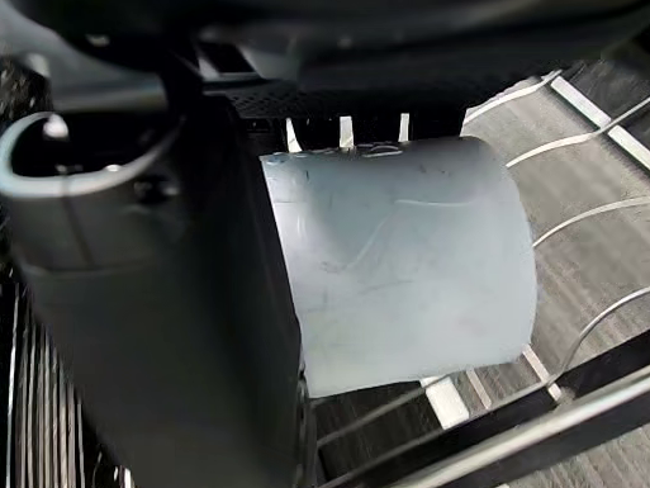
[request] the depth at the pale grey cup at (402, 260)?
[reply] ~86 mm
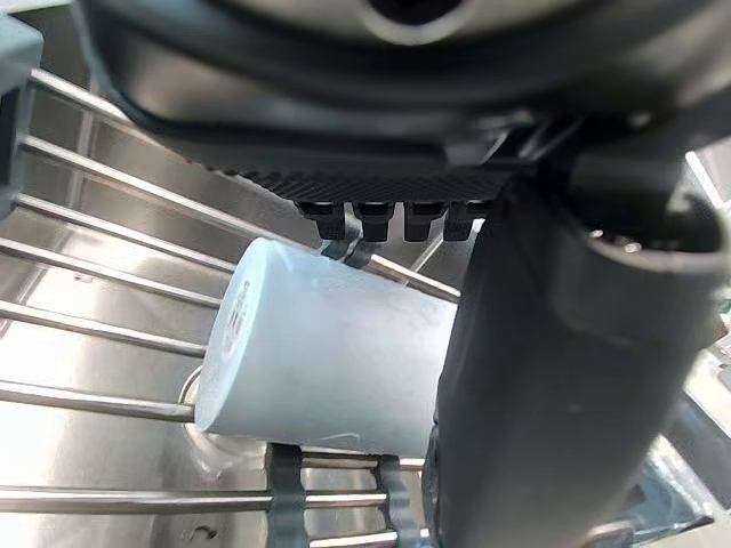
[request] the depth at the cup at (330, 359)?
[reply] ~107 mm
